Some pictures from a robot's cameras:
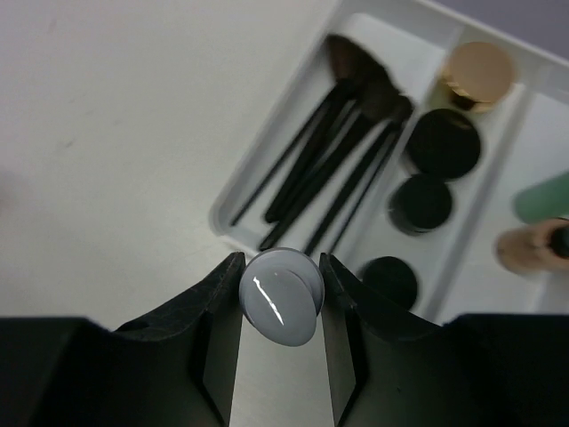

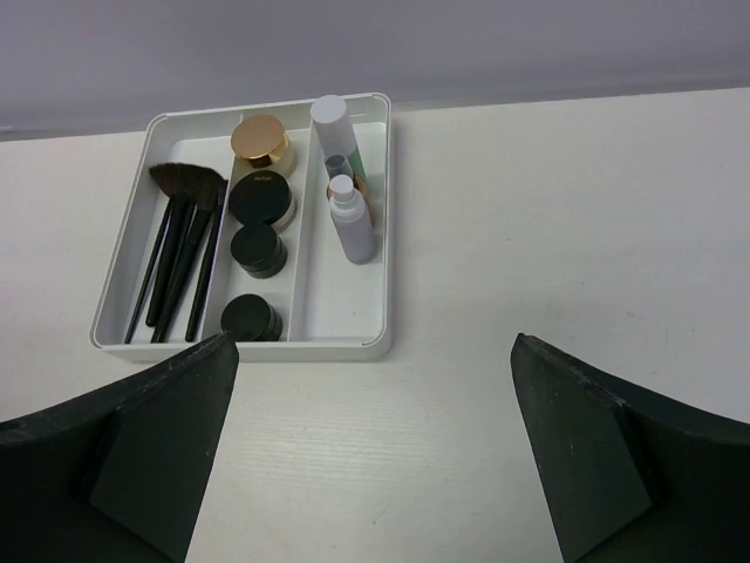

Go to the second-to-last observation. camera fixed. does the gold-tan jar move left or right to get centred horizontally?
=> left
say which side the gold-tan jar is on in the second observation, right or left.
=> left
